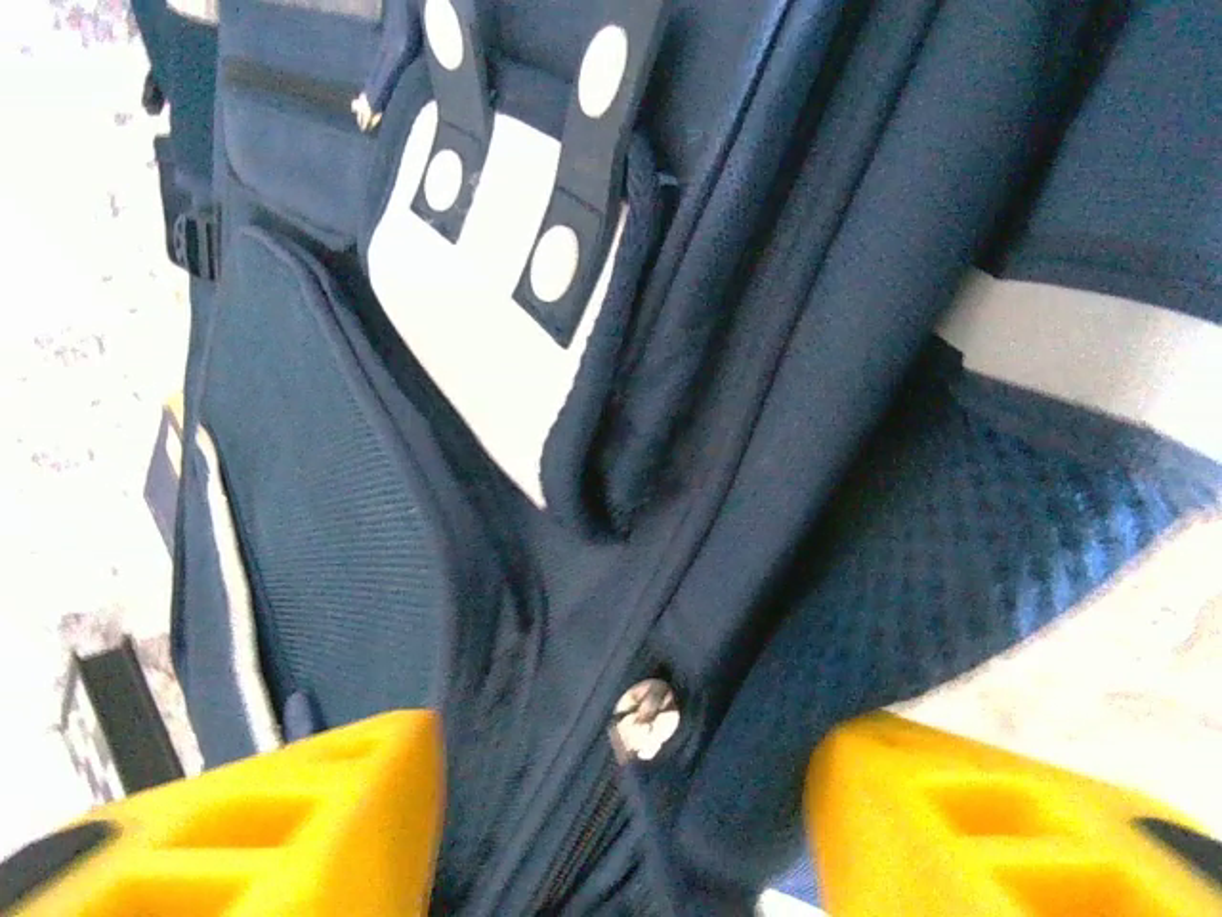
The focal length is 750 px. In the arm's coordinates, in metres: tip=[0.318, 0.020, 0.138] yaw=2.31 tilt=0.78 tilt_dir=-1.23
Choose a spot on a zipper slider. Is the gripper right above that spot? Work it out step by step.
Zipper slider: pixel (646, 719)
Going straight down, the gripper lands at: (682, 704)
Offset right in the picture ≈ -0.005 m
Offset up in the picture ≈ -0.004 m
Picture right, in the arm's axes = (cos(yaw), sin(yaw)) = (cos(2.31), sin(2.31)) = (-0.674, 0.739)
Picture up, in the arm's axes = (-sin(yaw), cos(yaw)) = (-0.739, -0.674)
Move = offset right × picture right + offset up × picture up = -0.005 × (-0.674, 0.739) + (-0.004) × (-0.739, -0.674) = (0.006, -0.001) m
Goal = tip + move = (0.318, 0.020) + (0.006, -0.001) = (0.324, 0.019) m
Distance to move = √(0.006² + (-0.001)²) = 0.006 m
Lined up (within 0.02 m)? 0.006 < 0.02, so yes
